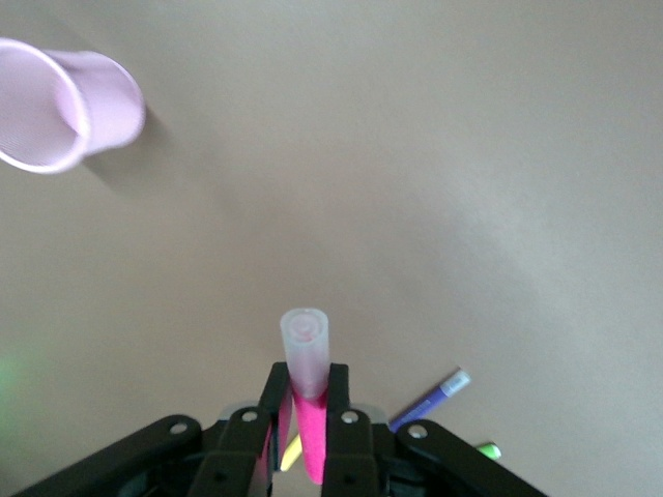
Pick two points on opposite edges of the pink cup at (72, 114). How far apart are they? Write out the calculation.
Actual size ≈ 9.2 cm
Edge pixels: (72, 52), (72, 167)
Apparent size = 167 − 52 = 115 px
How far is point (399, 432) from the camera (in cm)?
11.2
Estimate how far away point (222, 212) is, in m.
0.415
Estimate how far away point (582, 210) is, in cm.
40.4
